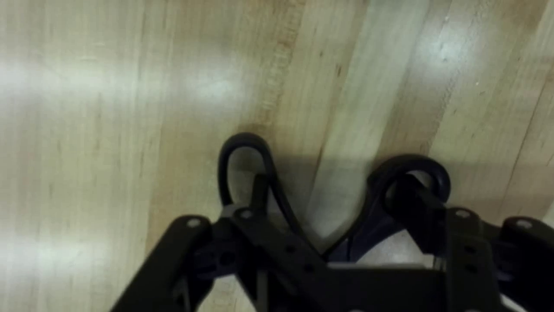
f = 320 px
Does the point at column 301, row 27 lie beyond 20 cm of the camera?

No

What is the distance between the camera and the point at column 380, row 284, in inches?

3.4 in

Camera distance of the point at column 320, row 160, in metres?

0.160 m

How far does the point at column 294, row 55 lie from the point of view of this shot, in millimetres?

144 mm

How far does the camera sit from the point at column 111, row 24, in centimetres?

13.6 cm

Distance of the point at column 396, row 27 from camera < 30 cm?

Yes

